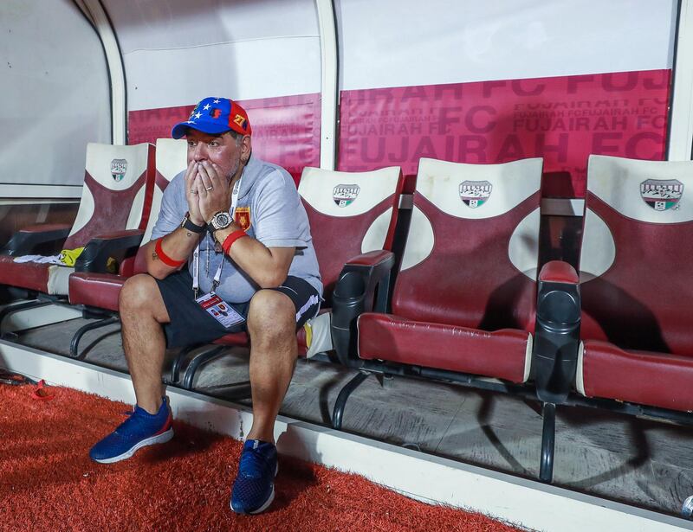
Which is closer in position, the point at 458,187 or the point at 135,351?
the point at 135,351

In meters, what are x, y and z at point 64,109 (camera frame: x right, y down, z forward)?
(-1.74, -0.97, 3.04)

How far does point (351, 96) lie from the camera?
8.18 ft

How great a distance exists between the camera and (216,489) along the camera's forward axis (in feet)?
4.15

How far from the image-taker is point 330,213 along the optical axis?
6.94 feet

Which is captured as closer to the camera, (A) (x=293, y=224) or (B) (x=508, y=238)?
(A) (x=293, y=224)

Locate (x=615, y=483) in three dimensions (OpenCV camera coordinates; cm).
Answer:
(76, 61, 139)

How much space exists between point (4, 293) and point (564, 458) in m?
2.80

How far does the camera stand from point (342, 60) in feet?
8.22

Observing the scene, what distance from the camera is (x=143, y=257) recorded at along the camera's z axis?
229 cm

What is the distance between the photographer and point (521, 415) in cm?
184

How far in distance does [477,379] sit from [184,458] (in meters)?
0.86

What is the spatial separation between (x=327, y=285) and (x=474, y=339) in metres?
0.84

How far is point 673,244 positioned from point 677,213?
11 cm

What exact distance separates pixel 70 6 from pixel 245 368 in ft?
8.36

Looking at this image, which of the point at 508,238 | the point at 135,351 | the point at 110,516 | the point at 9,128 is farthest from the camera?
the point at 9,128

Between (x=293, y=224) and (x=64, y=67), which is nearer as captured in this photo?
(x=293, y=224)

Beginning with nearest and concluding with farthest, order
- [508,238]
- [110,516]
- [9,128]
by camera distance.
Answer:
[110,516]
[508,238]
[9,128]

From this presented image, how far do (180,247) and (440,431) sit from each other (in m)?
1.05

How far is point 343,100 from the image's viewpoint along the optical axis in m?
2.52

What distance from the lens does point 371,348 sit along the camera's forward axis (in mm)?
1390

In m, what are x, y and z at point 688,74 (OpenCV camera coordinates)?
(1.29, -0.72, 1.86)

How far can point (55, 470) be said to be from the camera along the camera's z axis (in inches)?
52.1
